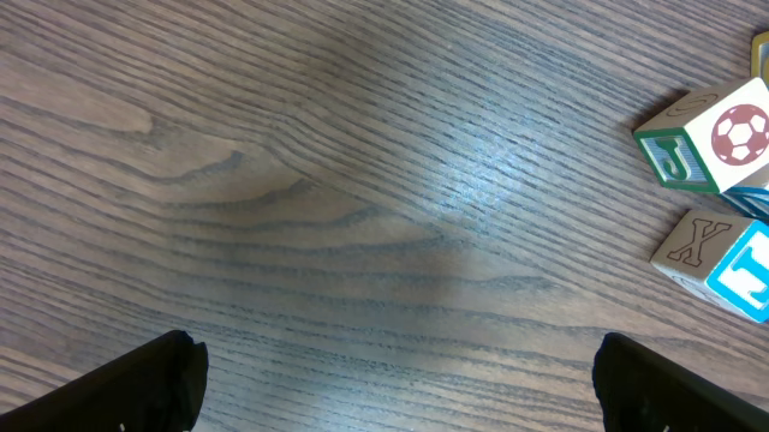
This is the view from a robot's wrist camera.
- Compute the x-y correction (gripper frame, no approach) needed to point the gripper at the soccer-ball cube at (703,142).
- right by 11.4 centimetres / up by 3.5 centimetres
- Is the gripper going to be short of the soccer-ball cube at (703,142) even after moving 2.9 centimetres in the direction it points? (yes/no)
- yes
